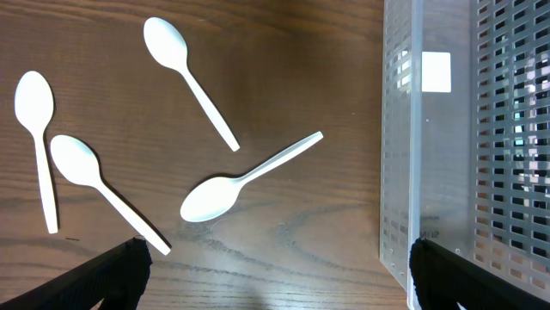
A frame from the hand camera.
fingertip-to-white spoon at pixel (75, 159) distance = 28.7 centimeters.
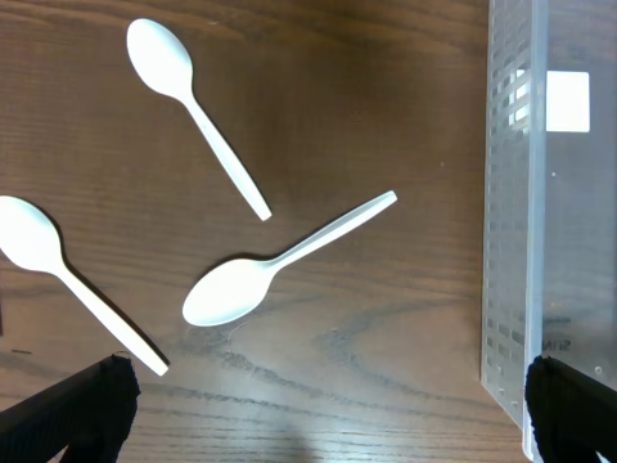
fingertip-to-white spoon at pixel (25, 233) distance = 28.6 centimeters.
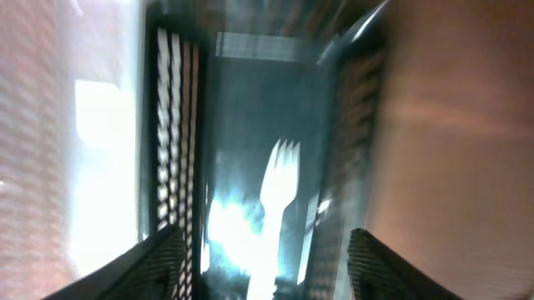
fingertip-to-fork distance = 14.4 centimeters.
